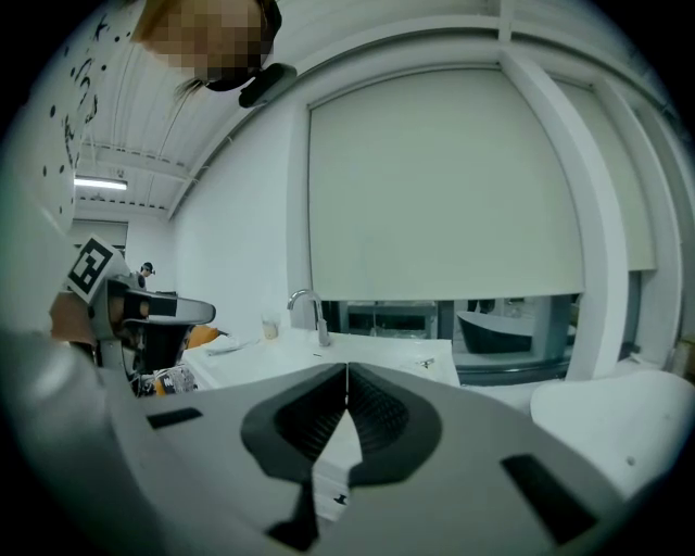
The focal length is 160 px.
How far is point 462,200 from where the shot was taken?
0.623 m

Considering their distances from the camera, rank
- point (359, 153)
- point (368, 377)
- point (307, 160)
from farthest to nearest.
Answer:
point (307, 160) > point (359, 153) > point (368, 377)

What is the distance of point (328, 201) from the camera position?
93.3 centimetres

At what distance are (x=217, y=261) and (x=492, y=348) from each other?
2361 mm

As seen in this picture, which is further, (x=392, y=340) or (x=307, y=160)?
(x=307, y=160)

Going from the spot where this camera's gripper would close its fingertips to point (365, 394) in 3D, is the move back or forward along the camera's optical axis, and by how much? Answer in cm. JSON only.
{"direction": "back", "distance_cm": 2.2}

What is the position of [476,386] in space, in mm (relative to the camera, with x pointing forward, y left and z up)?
(685, -727, -632)

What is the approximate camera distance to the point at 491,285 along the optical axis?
22.99 inches

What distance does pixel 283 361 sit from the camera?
1.938 feet

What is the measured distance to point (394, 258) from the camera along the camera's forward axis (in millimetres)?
778

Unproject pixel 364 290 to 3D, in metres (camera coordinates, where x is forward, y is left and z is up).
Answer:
(0.854, -0.080, -0.078)

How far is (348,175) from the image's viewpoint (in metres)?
0.869

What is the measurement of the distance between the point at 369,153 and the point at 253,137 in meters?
1.100

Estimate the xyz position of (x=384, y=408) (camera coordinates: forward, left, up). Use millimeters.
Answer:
(67, -18, -67)

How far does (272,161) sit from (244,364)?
1207mm

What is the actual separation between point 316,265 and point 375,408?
3.094 feet

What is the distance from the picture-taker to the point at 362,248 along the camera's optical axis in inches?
33.51

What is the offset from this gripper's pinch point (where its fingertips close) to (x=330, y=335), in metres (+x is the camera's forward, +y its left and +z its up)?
(0.647, 0.082, -0.232)

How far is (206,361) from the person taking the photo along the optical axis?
1.652 ft

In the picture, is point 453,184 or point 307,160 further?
point 307,160

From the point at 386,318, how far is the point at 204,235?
6.757 feet

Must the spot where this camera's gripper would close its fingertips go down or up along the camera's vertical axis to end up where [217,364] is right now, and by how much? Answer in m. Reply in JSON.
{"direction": "down", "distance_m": 0.305}

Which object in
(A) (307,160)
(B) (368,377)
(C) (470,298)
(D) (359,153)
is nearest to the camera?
(B) (368,377)

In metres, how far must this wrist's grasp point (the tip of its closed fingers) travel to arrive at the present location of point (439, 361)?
0.492

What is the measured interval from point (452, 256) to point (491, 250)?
0.182 metres

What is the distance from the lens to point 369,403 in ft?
0.261

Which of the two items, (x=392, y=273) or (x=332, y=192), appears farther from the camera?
(x=332, y=192)
